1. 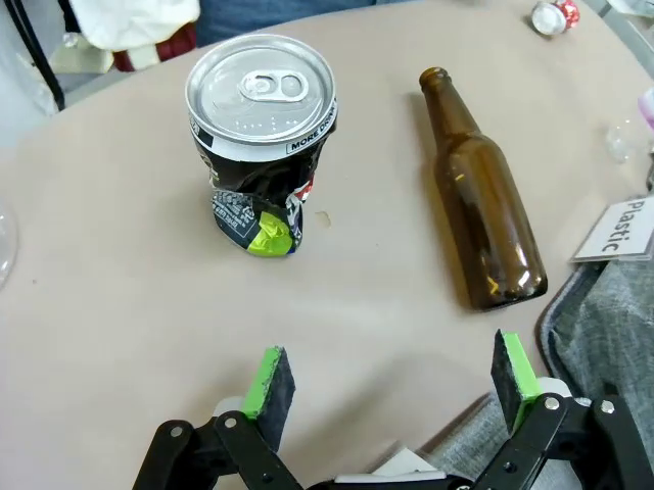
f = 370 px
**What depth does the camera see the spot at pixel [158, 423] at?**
187 millimeters

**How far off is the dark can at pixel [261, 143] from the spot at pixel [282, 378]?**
82 millimeters

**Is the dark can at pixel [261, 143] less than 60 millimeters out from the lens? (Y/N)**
N

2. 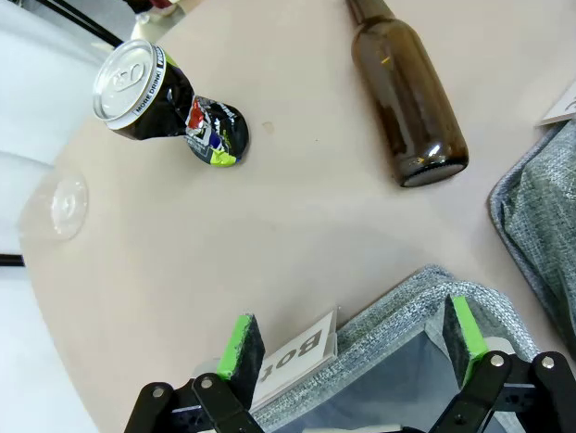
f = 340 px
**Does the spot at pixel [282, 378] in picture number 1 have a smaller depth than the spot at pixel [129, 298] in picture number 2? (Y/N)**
Y

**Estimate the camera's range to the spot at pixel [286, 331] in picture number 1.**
220 millimeters

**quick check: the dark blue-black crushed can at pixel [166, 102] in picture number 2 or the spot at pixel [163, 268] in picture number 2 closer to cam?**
the dark blue-black crushed can at pixel [166, 102] in picture number 2

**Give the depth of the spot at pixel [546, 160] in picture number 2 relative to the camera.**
153 millimeters

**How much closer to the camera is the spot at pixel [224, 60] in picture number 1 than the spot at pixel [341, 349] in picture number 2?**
56 millimeters

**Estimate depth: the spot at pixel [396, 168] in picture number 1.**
273 millimeters

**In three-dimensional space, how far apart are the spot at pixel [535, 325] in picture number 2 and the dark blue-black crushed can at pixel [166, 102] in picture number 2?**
296 millimeters

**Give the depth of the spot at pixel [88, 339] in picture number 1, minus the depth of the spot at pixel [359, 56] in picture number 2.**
-32 millimeters

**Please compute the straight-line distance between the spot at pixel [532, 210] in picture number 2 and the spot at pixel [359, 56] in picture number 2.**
161 millimeters

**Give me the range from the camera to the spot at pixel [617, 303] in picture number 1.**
191 millimeters

